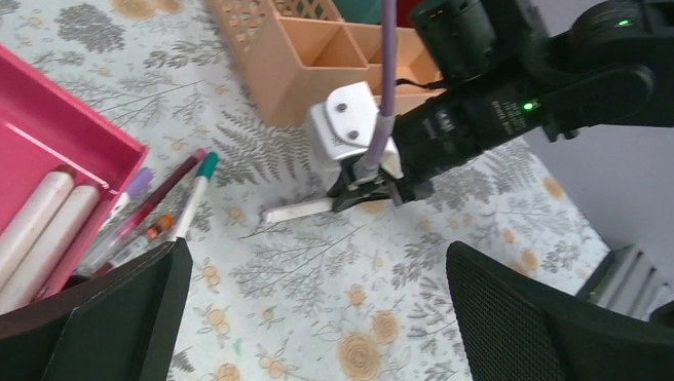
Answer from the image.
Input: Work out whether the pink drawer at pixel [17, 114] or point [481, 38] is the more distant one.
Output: point [481, 38]
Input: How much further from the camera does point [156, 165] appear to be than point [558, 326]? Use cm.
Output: 29.1 cm
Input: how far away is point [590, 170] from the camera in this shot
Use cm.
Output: 74.4 cm
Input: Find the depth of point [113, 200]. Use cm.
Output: 21.3 cm
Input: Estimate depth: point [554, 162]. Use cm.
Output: 74.2 cm
